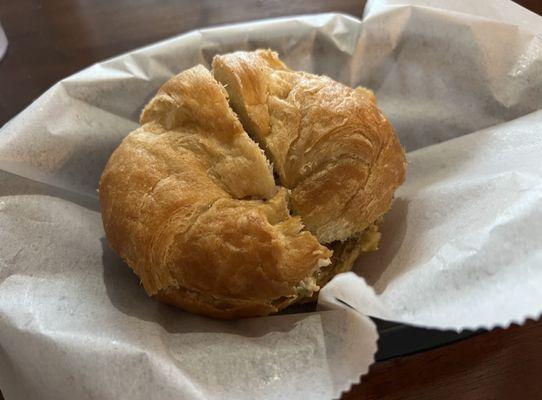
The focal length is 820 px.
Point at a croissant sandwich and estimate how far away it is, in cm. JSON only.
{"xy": [249, 185], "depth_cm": 36.0}
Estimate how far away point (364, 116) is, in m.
0.37
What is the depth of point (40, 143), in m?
0.41
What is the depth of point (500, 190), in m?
0.37
